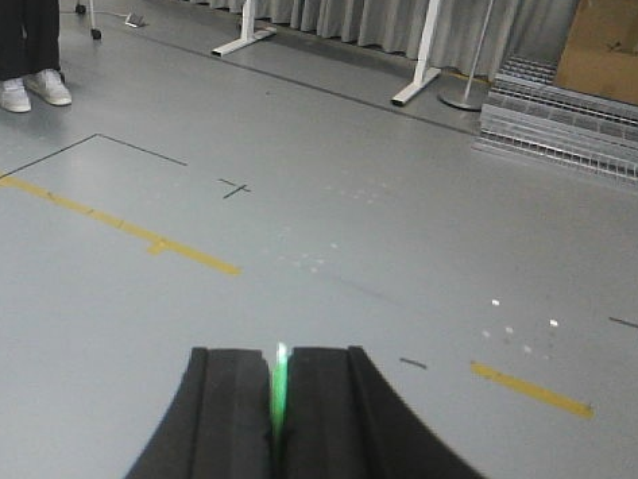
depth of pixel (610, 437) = 1.57 metres
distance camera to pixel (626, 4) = 2.85 metres
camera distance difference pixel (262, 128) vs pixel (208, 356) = 2.65 metres
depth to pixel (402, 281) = 1.97 metres
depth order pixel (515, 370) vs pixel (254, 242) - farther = Pixel (254, 242)
